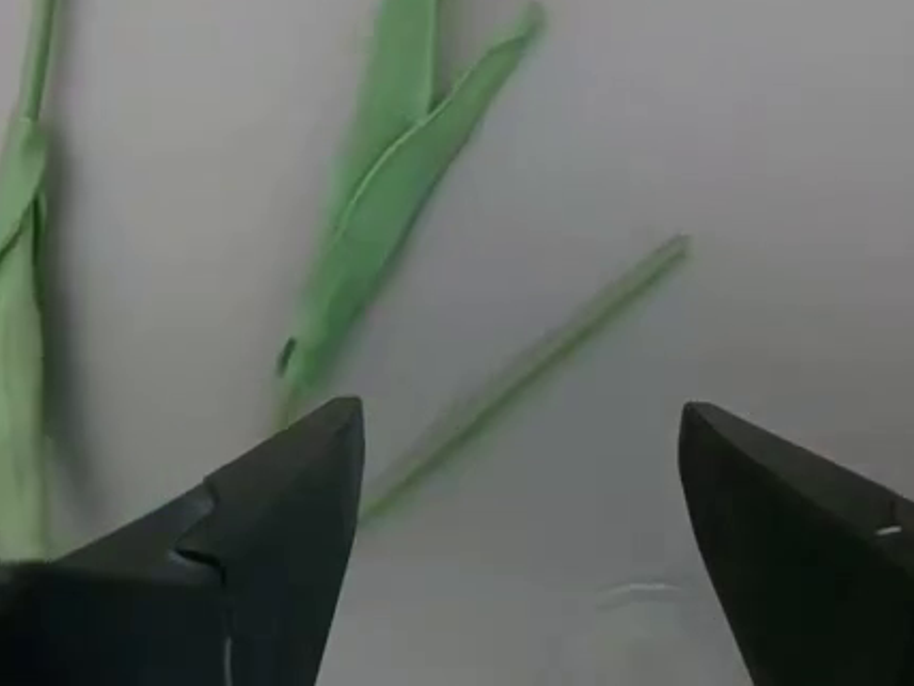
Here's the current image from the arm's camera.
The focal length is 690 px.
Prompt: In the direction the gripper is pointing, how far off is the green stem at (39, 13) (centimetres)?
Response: 7.4 cm in the pointing direction.

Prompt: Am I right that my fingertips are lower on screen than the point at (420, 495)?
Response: No.

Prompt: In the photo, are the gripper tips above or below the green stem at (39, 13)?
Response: The gripper tips appear below the green stem at (39, 13) in the photo.

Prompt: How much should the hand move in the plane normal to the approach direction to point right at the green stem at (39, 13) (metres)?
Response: Move 0.107 m left and 0.063 m up.

